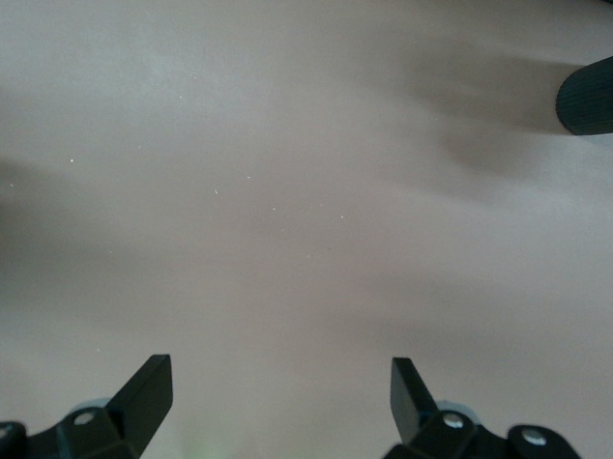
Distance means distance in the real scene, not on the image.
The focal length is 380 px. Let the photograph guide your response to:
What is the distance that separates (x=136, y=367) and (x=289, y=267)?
0.309m

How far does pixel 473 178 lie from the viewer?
21.63 inches

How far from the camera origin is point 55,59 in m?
0.530

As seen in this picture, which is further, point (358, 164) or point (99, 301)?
point (99, 301)

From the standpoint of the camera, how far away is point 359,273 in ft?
1.900

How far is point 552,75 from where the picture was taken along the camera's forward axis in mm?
521

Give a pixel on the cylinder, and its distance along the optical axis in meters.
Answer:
(590, 94), 0.449 meters

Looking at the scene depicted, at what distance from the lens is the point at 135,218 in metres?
0.569

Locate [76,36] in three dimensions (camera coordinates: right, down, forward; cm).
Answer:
(-32.2, -27.1, 52.4)

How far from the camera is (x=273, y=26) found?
1.695 feet

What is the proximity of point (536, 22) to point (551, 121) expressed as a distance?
0.447ft

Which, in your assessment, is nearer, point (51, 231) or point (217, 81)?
point (217, 81)

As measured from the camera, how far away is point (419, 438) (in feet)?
0.326

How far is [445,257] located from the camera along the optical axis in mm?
572

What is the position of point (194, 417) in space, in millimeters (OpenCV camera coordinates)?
(-190, 321, 632)

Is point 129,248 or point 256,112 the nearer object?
point 256,112

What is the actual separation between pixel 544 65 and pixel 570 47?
0.131 ft

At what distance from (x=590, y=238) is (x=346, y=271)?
0.375 m
